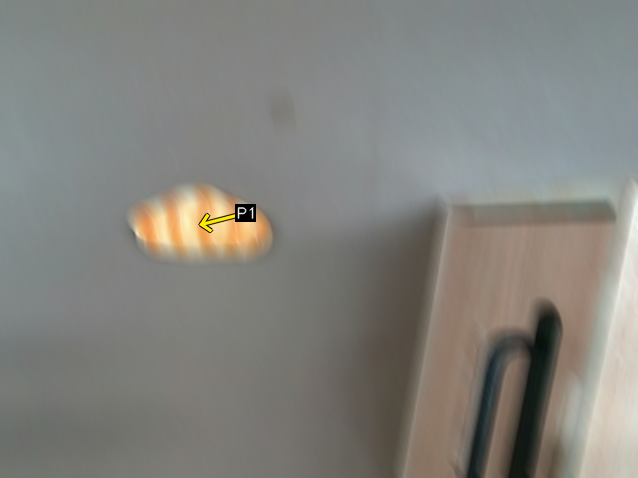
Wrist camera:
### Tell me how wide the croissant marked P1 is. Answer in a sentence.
My estimate is 6.3 cm.

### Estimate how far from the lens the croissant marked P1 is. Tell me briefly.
Approximately 59.2 cm.

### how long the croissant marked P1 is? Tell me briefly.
Approximately 13.5 cm.

